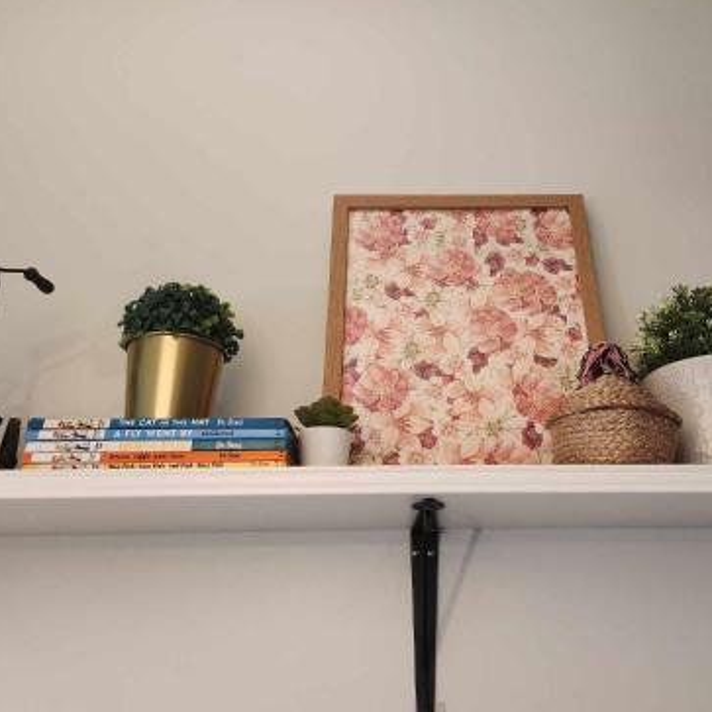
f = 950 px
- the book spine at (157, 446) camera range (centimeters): 83.4
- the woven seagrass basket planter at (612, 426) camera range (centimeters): 83.6
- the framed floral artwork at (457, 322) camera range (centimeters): 101.7
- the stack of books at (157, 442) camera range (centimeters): 83.6
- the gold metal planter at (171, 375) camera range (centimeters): 89.2
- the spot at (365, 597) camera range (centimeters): 91.5
